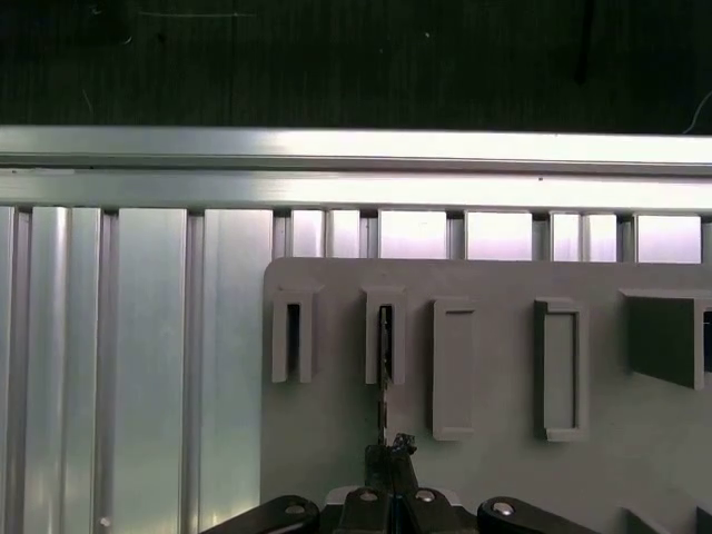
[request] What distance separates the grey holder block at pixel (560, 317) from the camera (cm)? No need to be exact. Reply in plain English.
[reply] Looking through the camera, the grey holder block at pixel (560, 317) is about 19cm away.
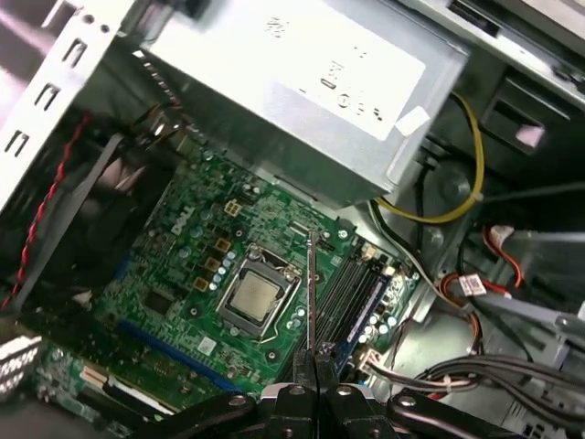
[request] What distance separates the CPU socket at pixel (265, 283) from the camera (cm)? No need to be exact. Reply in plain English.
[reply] Looking through the camera, the CPU socket at pixel (265, 283) is about 30cm away.
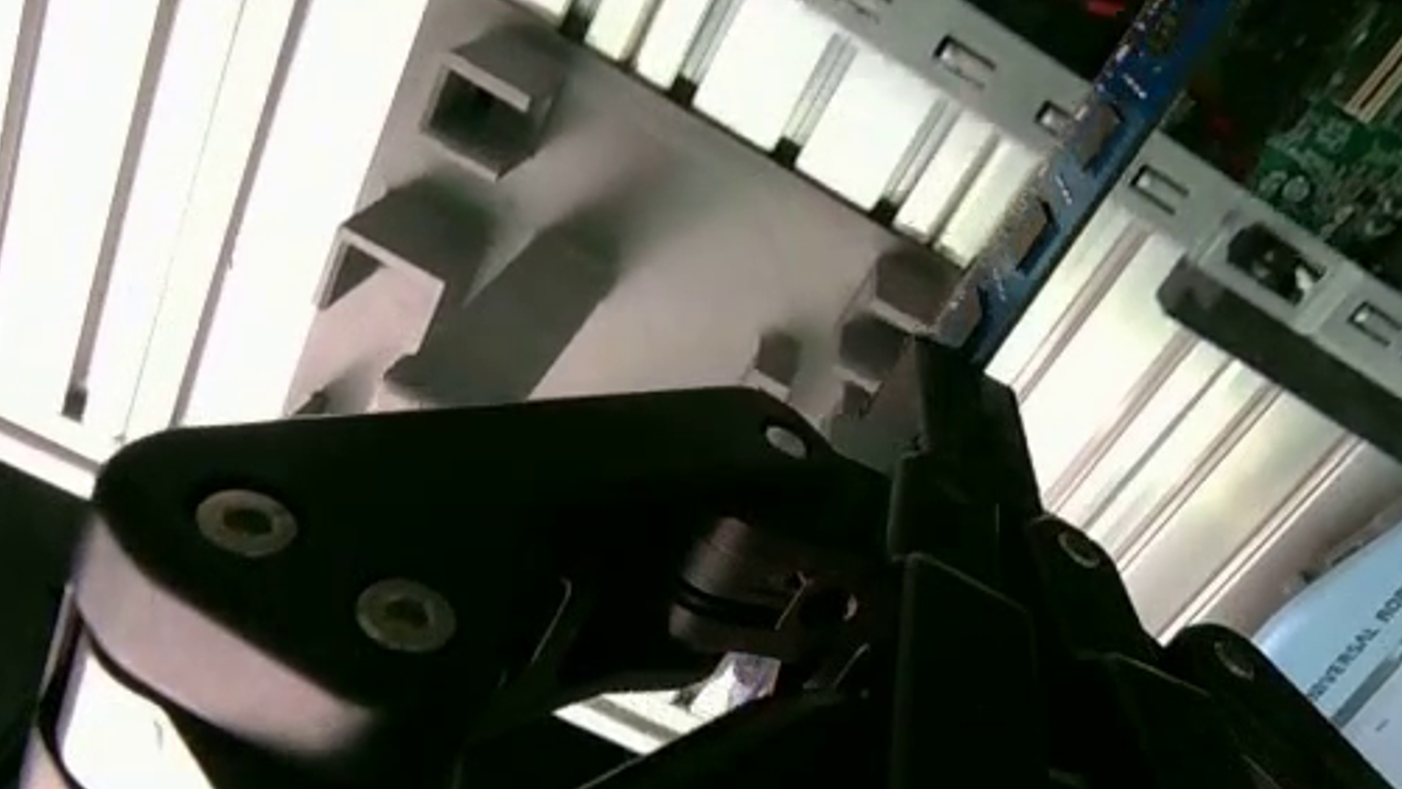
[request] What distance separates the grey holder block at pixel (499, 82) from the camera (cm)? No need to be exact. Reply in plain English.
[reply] Looking through the camera, the grey holder block at pixel (499, 82) is about 33cm away.
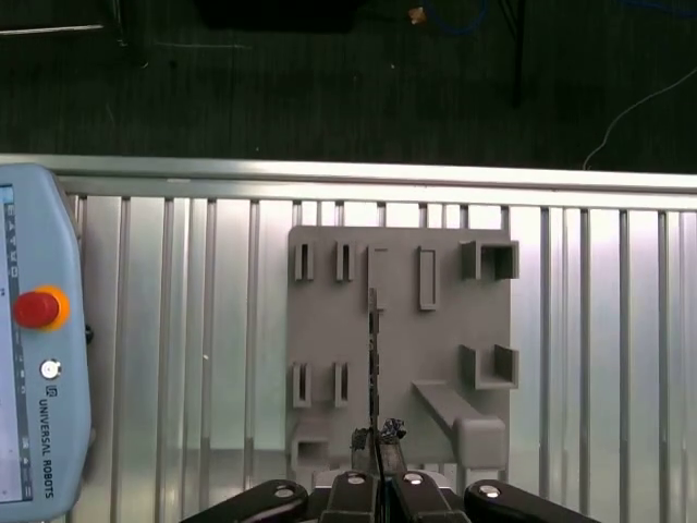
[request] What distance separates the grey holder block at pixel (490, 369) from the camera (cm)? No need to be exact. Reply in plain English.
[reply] Looking through the camera, the grey holder block at pixel (490, 369) is about 40cm away.
